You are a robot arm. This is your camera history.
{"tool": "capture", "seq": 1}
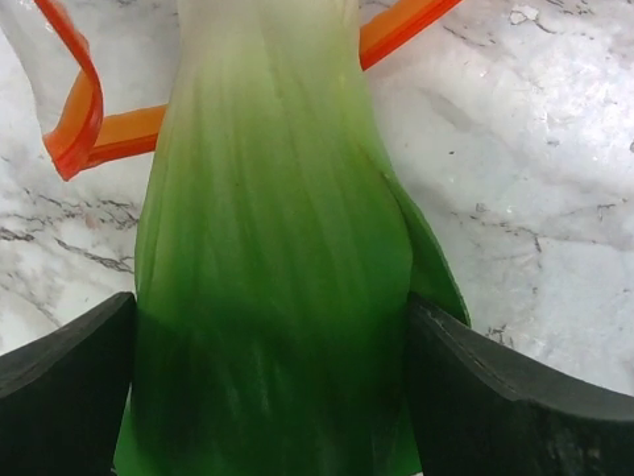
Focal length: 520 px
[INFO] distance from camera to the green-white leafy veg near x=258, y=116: 0.118m
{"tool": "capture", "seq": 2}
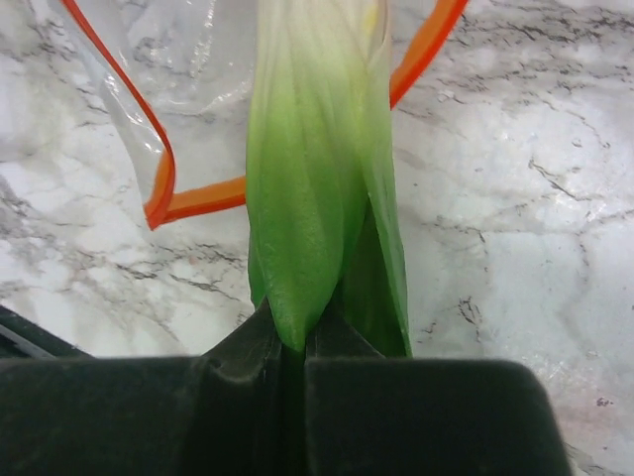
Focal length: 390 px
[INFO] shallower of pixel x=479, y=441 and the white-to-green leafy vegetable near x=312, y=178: pixel x=479, y=441
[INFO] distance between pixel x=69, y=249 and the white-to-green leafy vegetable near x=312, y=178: 0.227m
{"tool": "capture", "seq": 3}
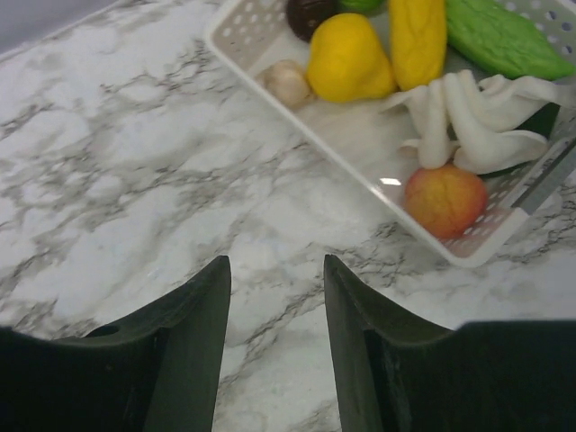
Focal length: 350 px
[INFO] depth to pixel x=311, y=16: 0.332m
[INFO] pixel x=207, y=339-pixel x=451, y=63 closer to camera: pixel x=207, y=339
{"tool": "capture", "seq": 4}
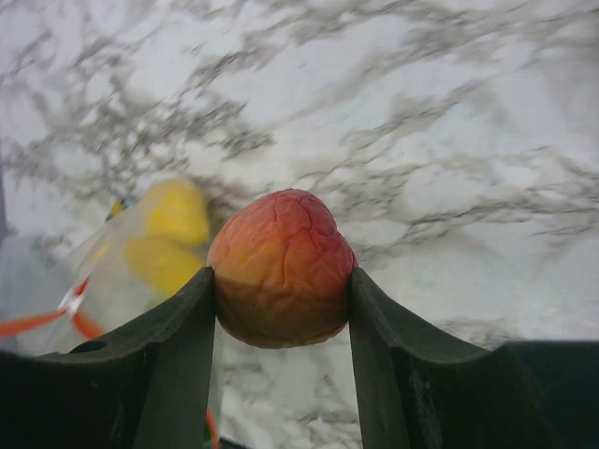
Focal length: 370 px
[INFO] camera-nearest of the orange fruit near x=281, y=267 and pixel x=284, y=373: pixel x=284, y=373
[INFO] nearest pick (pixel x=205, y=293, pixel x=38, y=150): pixel x=205, y=293
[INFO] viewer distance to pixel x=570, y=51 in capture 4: 0.273m
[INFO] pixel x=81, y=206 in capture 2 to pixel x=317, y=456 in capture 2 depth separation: 0.221m
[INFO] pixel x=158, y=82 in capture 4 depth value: 0.453m
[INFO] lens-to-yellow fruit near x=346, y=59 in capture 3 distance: 0.302m
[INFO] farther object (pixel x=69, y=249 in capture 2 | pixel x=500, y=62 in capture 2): pixel x=69, y=249 in capture 2
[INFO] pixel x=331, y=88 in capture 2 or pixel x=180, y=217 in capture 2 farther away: pixel x=180, y=217 in capture 2
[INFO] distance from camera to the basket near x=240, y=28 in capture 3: 0.320m
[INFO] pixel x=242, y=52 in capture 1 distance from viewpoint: 0.119m
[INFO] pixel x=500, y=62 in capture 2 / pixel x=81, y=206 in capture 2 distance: 0.255m
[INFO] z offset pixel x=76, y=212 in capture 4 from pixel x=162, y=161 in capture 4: 0.089m
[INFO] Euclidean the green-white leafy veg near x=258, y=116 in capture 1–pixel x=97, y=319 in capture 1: 0.061m
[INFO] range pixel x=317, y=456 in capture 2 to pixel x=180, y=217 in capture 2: 0.214m
